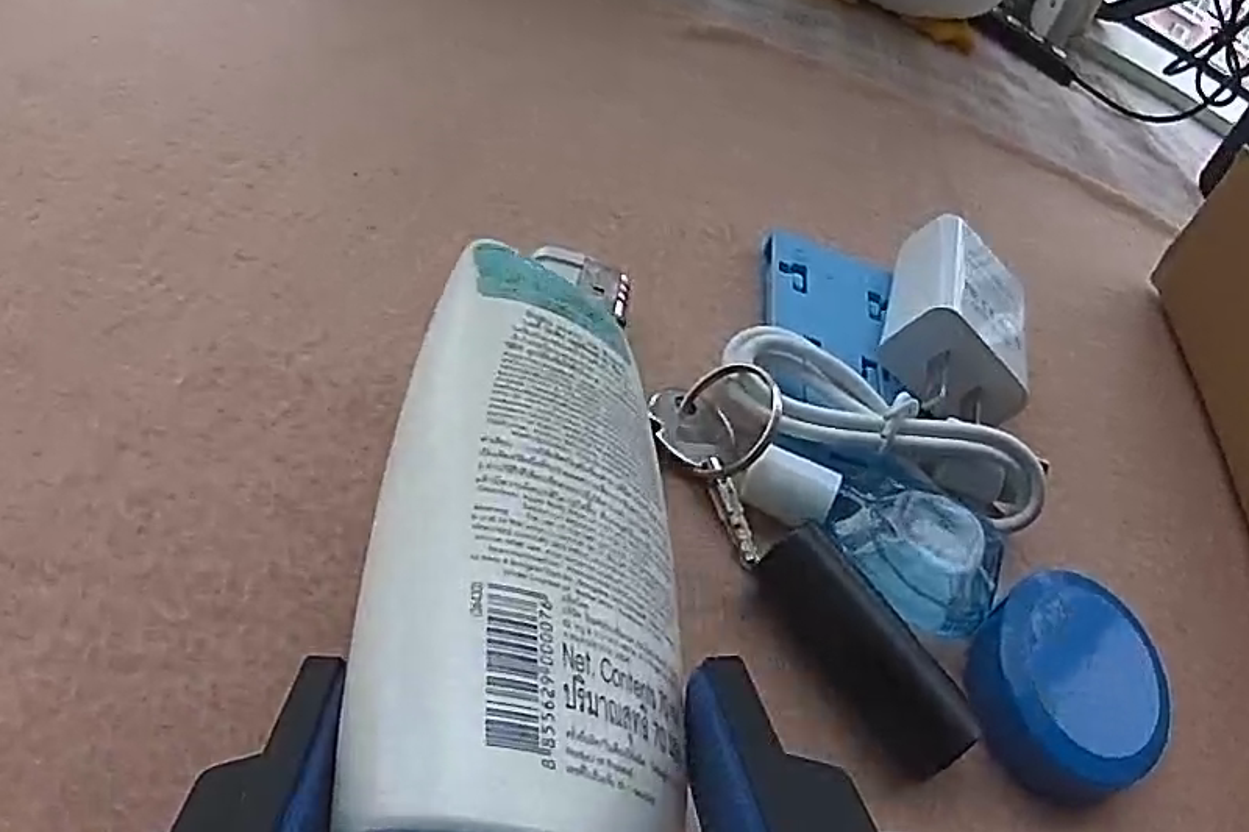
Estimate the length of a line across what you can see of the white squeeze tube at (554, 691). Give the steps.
Real span ≈ 3.7 cm
Edge pixels: (347, 677), (679, 700)
Apparent span = sqrt((679 - 347)^2 + (700 - 677)^2) = 333 px
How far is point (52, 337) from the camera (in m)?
0.17
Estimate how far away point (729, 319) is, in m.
0.22
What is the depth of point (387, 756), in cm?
9.2
